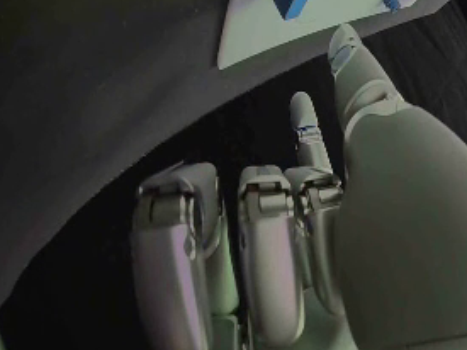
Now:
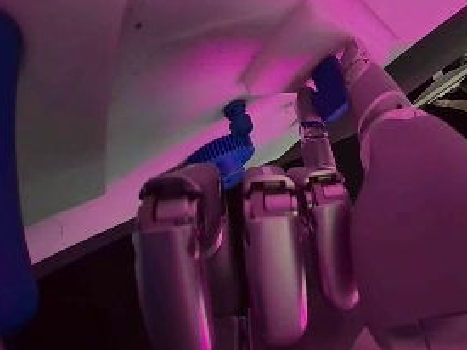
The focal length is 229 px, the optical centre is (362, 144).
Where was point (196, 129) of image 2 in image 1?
out of view
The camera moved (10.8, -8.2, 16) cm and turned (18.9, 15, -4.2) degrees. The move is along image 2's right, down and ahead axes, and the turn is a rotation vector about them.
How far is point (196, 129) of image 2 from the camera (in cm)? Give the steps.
In image 1: out of view, so can't triangulate
Depth by eye ≈ 11.6 cm
